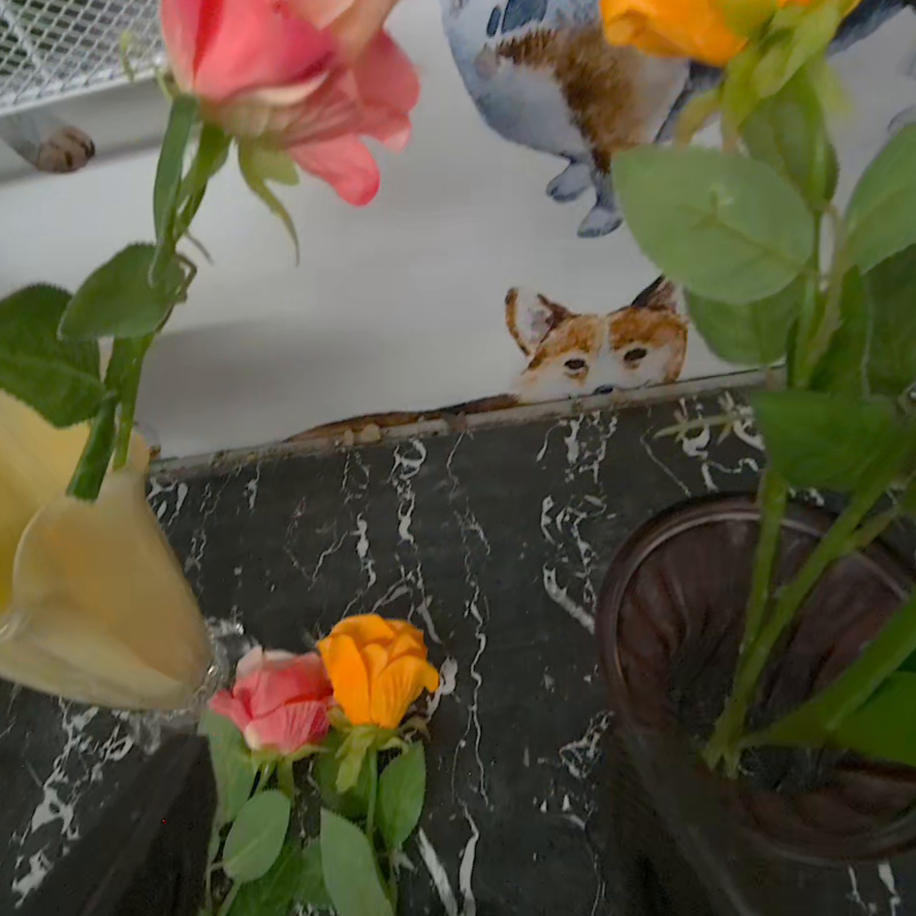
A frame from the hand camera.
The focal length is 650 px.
1. Looking at the orange rose at (372, 652), how wide is it?
59 mm
2. Would you say the leaf at (36, 365) or the orange rose at (372, 652) is farther from the camera?
the orange rose
3. What is the Euclidean distance between the leaf at (36, 365) and the orange rose at (372, 652)?
259 mm
